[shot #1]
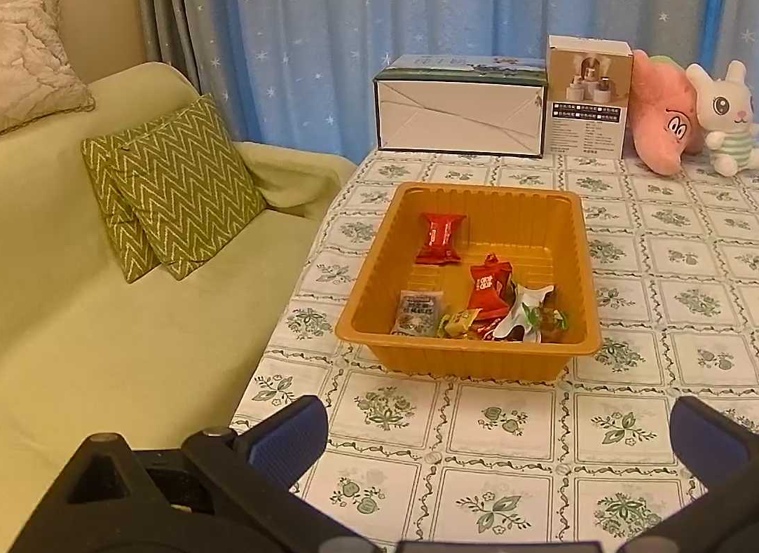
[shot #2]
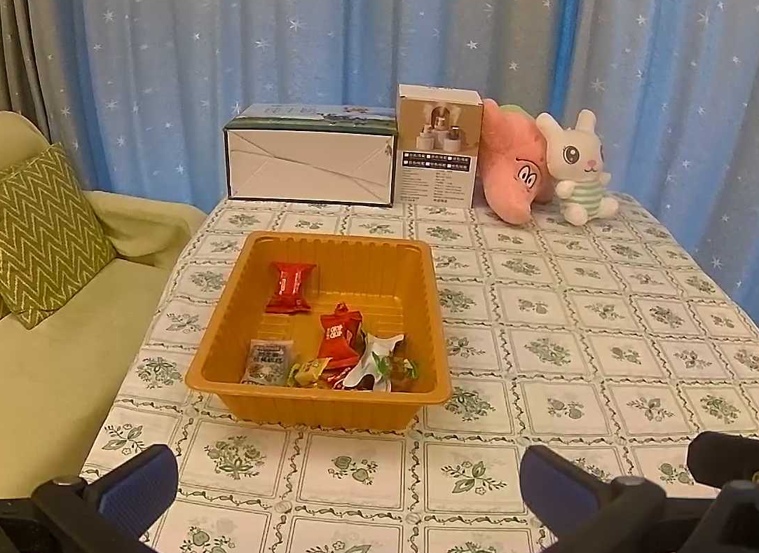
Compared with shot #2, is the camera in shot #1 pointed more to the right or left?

left

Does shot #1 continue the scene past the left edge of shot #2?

yes

